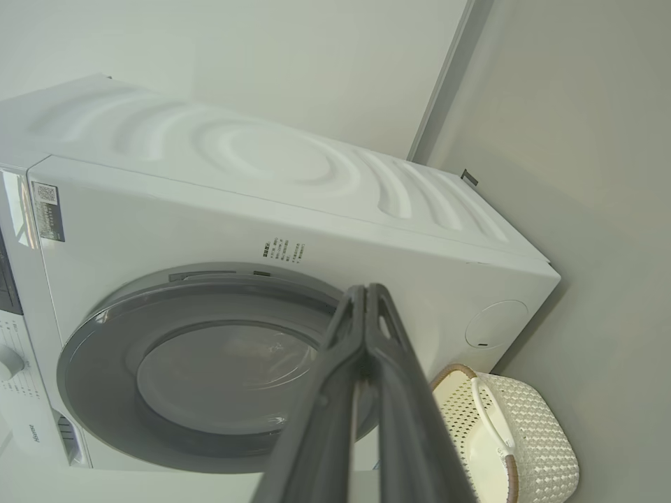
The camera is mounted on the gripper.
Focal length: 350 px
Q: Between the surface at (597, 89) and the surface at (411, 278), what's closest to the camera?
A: the surface at (411, 278)
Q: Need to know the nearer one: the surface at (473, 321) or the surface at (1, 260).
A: the surface at (1, 260)
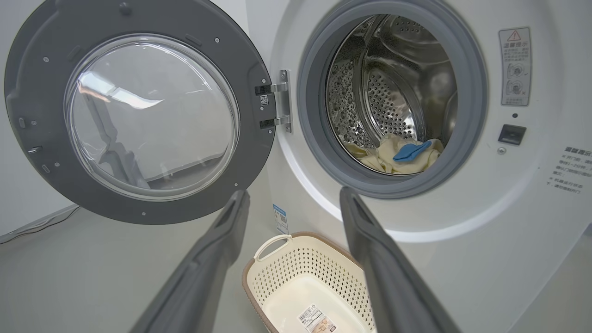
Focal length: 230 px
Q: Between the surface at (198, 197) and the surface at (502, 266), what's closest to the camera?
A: the surface at (502, 266)
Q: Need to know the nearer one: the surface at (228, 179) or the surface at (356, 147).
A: the surface at (228, 179)
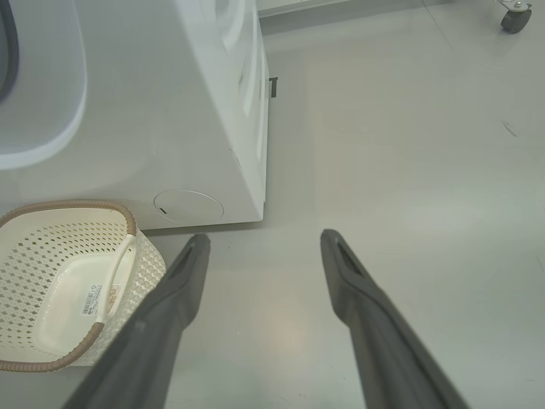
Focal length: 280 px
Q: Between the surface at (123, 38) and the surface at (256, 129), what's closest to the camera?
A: the surface at (123, 38)
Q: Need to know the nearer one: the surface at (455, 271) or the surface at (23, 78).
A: the surface at (23, 78)
